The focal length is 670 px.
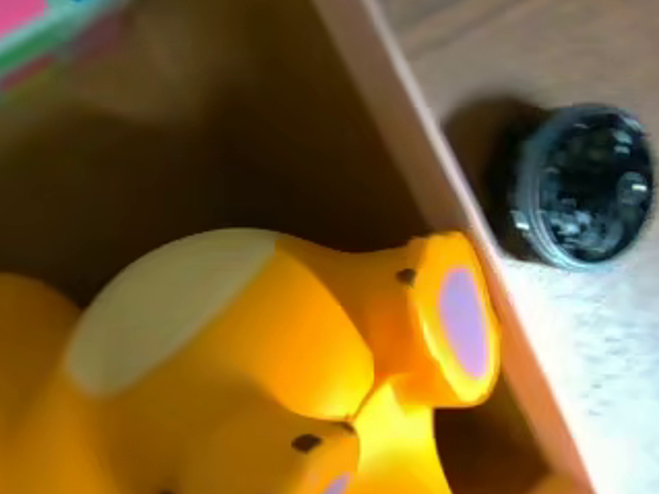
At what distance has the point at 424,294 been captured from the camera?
9.6cm

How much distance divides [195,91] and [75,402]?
11.7 centimetres

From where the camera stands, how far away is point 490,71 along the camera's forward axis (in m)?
0.229

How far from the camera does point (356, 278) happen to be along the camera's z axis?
0.326 feet

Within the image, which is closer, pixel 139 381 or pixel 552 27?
pixel 139 381

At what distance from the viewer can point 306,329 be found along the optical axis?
9.3 cm

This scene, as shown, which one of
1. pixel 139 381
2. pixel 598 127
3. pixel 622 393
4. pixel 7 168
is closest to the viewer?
pixel 139 381

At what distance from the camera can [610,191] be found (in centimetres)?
22.0

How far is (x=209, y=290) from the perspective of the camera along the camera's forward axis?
0.308ft

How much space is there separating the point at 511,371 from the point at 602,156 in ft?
0.398

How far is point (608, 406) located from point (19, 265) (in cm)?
21.2

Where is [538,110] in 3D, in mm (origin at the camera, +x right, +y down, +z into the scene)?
(69, -45, 238)

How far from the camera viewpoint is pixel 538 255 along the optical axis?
22.1 cm

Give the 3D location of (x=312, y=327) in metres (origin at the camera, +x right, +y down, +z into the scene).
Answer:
(-0.003, 0.011, 0.093)

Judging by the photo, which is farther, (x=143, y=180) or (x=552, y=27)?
(x=552, y=27)

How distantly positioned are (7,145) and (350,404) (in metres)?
0.125

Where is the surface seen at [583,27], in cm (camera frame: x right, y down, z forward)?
(8.5, -7.4, 24.3)

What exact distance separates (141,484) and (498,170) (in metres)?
0.172

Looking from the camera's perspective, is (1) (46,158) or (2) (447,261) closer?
(2) (447,261)

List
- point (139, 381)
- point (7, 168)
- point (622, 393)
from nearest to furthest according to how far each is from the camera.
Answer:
point (139, 381)
point (7, 168)
point (622, 393)

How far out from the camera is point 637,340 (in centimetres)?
26.3

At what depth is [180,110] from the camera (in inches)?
7.33

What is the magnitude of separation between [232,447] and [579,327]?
200 millimetres
